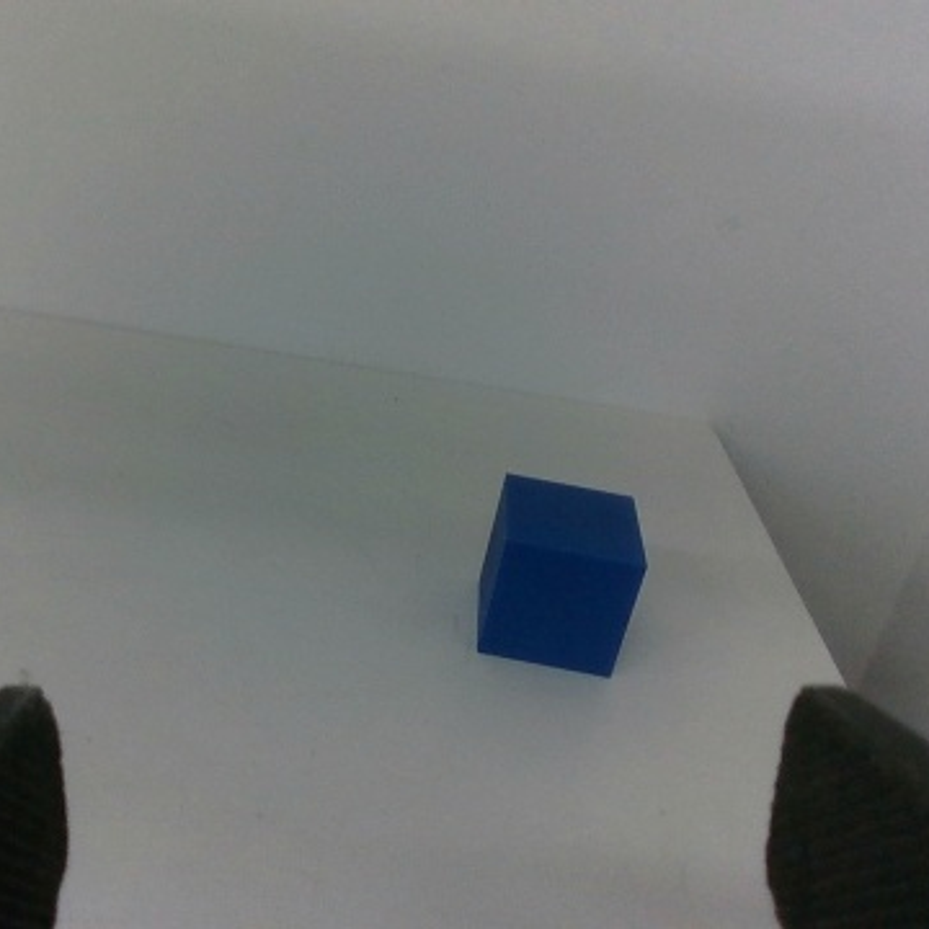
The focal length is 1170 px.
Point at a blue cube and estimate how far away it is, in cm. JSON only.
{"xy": [561, 576], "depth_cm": 40.1}
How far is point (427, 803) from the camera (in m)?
0.365
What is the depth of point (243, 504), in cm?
49.7
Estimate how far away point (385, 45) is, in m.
0.570
